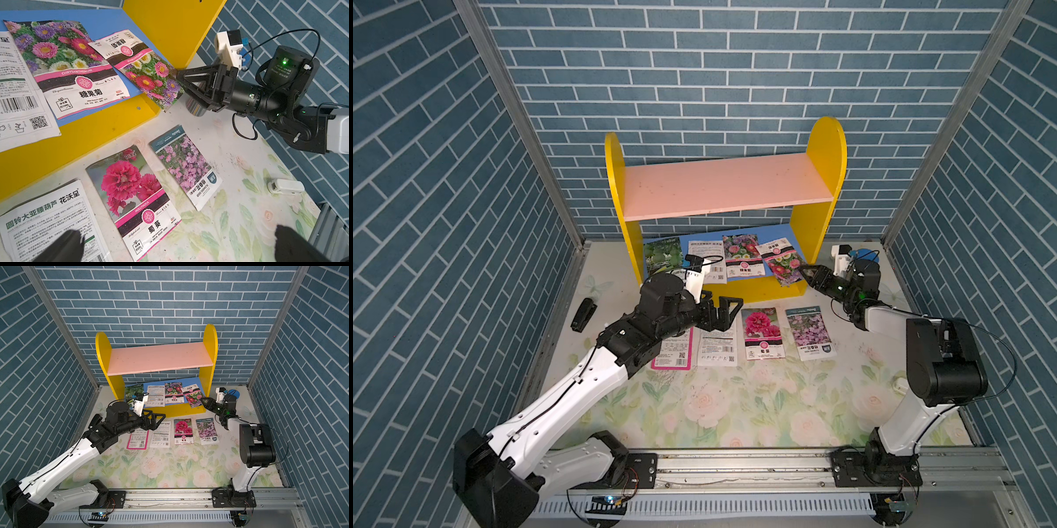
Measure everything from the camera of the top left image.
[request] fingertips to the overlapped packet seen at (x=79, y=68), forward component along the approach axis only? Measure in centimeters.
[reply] 23.6 cm
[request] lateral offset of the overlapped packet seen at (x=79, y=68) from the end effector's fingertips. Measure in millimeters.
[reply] Left 146 mm
